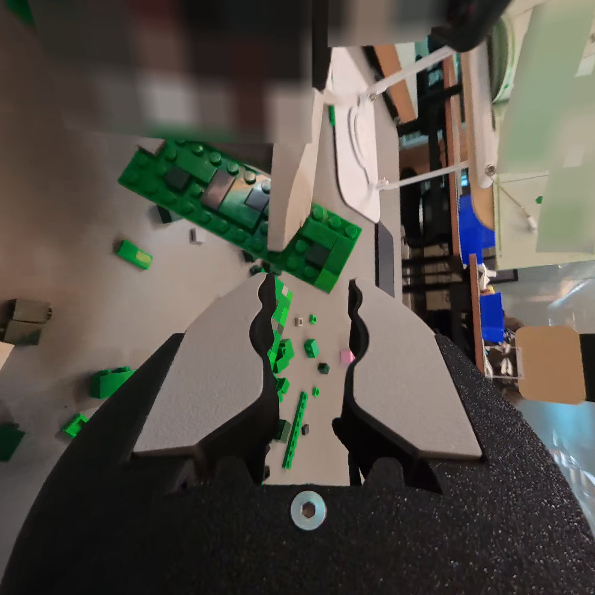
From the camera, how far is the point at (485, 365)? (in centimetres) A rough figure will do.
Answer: About 144 cm.
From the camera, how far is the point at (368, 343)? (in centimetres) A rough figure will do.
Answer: About 9 cm.
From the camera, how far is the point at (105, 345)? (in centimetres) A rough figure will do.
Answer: About 14 cm.
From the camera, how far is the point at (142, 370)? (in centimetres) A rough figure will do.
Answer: About 8 cm.
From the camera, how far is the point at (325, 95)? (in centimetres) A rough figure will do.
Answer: About 34 cm.
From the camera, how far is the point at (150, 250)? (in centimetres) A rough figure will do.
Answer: About 17 cm.
